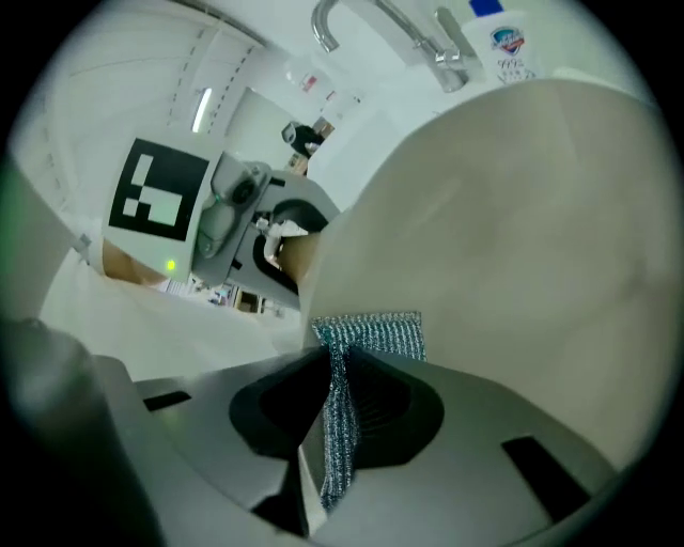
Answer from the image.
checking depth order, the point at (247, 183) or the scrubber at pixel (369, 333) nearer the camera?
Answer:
point at (247, 183)
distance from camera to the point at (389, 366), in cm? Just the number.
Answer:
7.2
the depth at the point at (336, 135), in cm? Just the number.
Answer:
55.4
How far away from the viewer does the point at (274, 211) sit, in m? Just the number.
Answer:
0.121
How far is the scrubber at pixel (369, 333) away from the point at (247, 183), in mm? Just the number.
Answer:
137
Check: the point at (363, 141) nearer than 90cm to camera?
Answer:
yes
